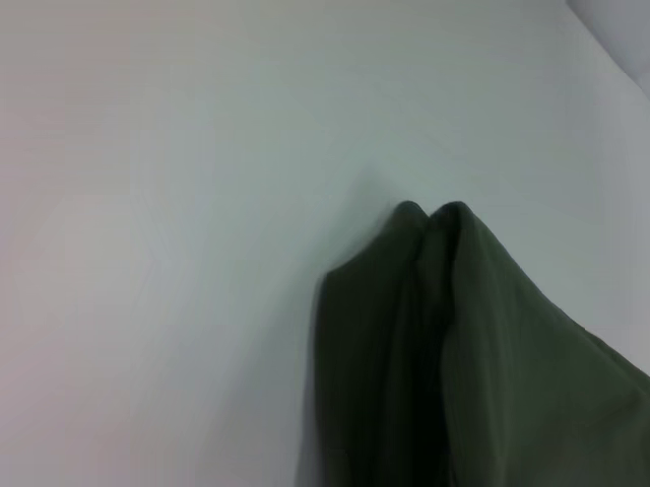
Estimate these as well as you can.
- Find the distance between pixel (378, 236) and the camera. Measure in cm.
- Roughly 30.5cm.
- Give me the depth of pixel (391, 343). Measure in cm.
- Roughly 27.4cm.
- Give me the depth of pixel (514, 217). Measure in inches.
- It's 16.7in away.
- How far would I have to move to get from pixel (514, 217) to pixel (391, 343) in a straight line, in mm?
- 192mm
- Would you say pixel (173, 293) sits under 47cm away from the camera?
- Yes.
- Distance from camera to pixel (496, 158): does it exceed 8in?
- Yes.
